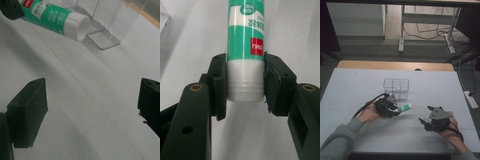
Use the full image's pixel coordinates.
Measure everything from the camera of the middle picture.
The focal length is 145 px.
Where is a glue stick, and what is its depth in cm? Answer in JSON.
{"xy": [246, 40], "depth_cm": 8.1}
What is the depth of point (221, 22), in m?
0.17
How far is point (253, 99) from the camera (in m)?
0.08
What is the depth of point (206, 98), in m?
0.07
